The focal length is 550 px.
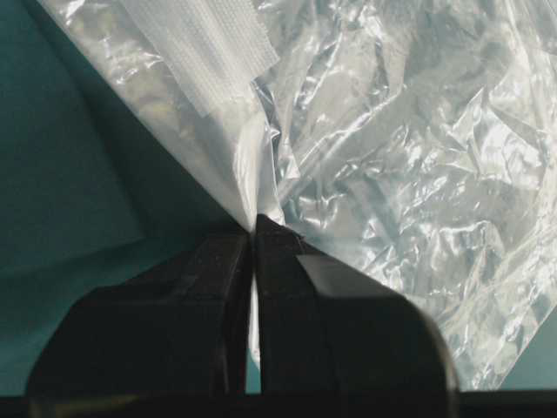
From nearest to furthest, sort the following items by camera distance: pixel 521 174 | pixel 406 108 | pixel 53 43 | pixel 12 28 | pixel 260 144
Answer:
pixel 12 28 < pixel 53 43 < pixel 260 144 < pixel 406 108 < pixel 521 174

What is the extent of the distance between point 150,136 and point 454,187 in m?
0.108

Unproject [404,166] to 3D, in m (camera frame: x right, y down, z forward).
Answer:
(0.046, -0.013, 0.186)

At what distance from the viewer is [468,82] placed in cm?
20.0

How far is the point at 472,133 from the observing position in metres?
0.201

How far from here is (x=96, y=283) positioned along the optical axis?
0.476 ft

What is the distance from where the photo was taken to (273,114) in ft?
0.547

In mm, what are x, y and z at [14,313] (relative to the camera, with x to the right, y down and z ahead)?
(-52, 22, 114)

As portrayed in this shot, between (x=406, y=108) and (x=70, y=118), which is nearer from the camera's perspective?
(x=70, y=118)

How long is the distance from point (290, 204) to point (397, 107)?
0.051 metres

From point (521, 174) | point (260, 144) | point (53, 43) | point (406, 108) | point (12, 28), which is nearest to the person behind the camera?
point (12, 28)

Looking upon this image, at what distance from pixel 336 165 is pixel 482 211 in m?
0.064

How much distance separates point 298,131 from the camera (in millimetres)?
171

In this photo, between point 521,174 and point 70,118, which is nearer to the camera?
point 70,118

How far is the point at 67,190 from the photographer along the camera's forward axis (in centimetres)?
11.9

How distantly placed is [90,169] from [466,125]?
0.448 feet

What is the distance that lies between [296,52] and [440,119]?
6.0cm

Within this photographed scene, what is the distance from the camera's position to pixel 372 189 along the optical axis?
181 mm

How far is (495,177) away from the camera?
0.677 ft

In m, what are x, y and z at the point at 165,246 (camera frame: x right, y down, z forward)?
(-0.029, 0.011, 0.155)

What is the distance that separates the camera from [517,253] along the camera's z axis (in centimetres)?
21.8

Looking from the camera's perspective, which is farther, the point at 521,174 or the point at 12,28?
the point at 521,174

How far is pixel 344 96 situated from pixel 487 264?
0.087 m
